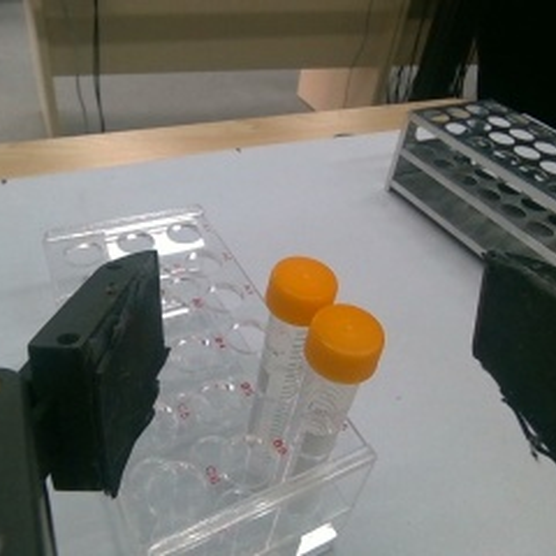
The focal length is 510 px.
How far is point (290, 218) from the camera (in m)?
0.390
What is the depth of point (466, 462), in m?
0.248
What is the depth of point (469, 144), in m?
0.360
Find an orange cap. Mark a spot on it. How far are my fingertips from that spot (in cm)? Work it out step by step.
Where the fingertips would meet: pixel (313, 287), depth ≈ 11.2 cm
Orange cap: pixel (346, 339), depth ≈ 13.4 cm
Ahead = object depth − fingertip depth = 13.4 − 11.2 = 2.2 cm
Right of the fingertips ≈ 1.1 cm
Down from the fingertips ≈ 1.4 cm
Straight-line distance = √(ahead² + right² + down²) = √(2.2² + 1.1² + 1.4²) = 2.8 cm
